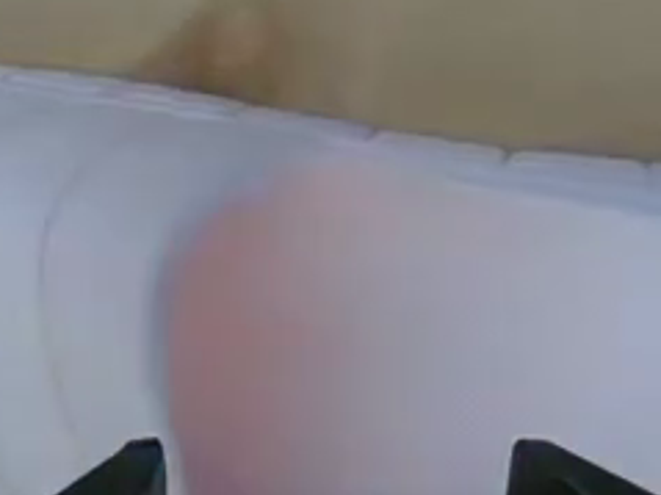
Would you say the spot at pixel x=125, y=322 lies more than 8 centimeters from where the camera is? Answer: yes
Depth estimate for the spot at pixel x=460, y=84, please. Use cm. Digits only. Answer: 15.7
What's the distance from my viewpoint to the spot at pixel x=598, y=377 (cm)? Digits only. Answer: 16.4
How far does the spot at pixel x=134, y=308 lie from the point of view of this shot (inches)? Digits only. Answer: 7.0
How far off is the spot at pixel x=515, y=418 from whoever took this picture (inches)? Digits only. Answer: 6.7
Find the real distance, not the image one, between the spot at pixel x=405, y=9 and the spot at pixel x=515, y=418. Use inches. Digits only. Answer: 3.0
